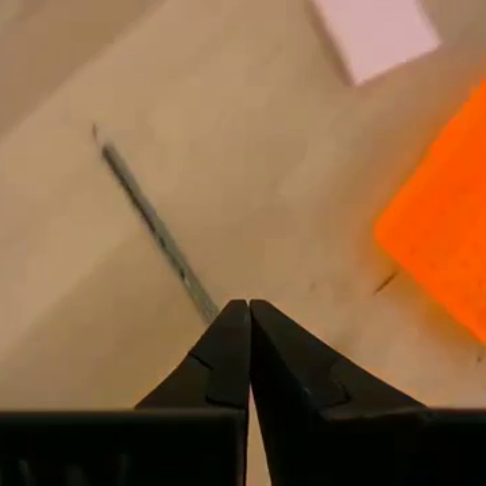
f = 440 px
The thin red-tipped pencil located at x=153, y=222 right of the gripper? no
Give the depth of the thin red-tipped pencil located at x=153, y=222 relative to the camera. approximately 27.2 cm
